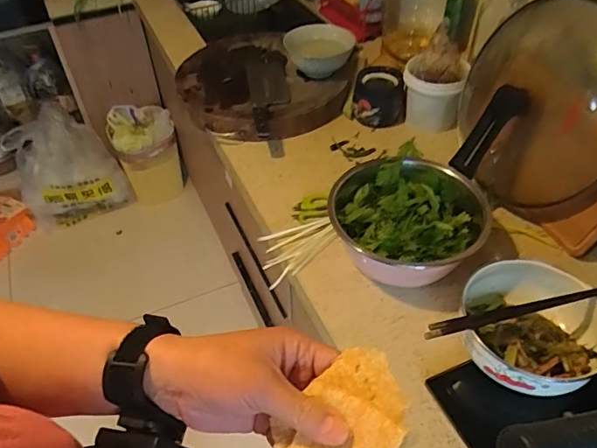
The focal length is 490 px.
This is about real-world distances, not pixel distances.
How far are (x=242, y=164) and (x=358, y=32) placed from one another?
56.9 cm

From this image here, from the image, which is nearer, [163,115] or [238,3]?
[238,3]

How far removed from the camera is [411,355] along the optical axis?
0.67 meters

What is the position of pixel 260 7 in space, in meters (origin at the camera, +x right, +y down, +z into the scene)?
(-0.120, -0.684, 1.558)

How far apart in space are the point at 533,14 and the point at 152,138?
137.0 centimetres

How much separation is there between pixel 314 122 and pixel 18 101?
1.69 meters

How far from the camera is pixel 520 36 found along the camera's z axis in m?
0.83

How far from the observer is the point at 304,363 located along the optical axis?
31.6 cm

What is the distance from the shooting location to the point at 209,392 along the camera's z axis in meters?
0.30

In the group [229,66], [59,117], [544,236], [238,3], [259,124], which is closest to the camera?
[544,236]

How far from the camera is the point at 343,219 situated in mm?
759

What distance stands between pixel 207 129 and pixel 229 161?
94 mm

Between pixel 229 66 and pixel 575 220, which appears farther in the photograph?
pixel 229 66

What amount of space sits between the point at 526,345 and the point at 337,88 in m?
0.65

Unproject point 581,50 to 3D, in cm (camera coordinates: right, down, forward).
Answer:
(39.8, -24.4, 71.4)

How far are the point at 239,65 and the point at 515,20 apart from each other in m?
0.56

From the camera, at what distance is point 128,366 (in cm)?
31.4

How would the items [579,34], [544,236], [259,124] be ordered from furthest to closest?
[259,124]
[544,236]
[579,34]

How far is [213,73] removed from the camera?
1.11 m

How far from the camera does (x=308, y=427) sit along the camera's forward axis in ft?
0.94

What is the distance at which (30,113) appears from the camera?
81.88 inches

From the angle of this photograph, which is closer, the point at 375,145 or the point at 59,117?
the point at 375,145

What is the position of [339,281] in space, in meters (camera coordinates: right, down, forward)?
(0.062, 0.087, 0.752)
